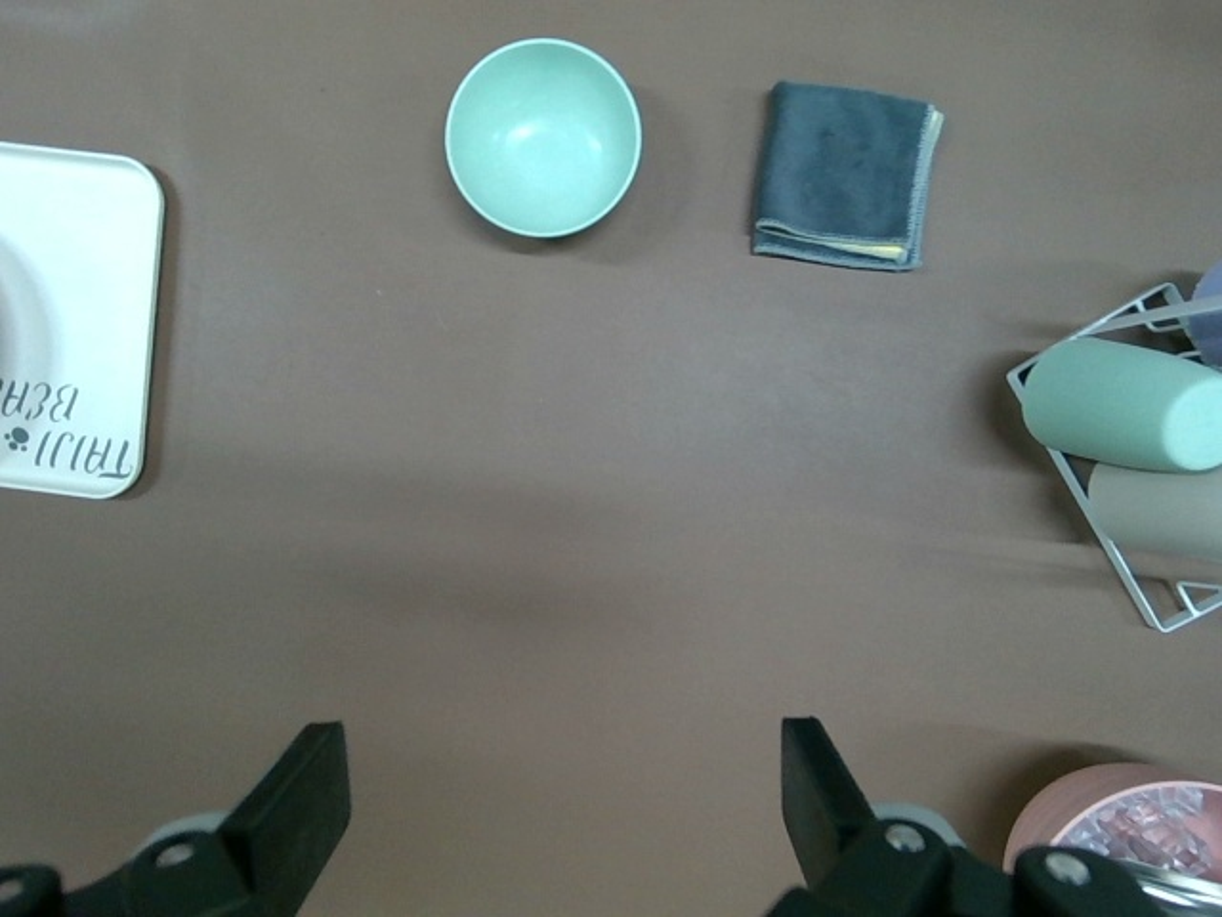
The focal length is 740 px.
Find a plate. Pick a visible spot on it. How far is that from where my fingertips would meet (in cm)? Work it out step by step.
Where the fingertips would meet: pixel (566, 730), depth ~ 16.4 cm
Plate: pixel (83, 214), depth ~ 57.2 cm
Forward = object depth - fingertip depth = 57.2 - 16.4 = 40.8 cm
Right of the fingertips ~ -40.6 cm
Down from the fingertips ~ -25.3 cm
Total distance = sqrt(forward**2 + right**2 + down**2) = sqrt(40.8**2 + (-40.6)**2 + (-25.3)**2) = 62.9 cm
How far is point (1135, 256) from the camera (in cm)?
54.2
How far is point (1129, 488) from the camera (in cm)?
46.6
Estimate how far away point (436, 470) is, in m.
0.57
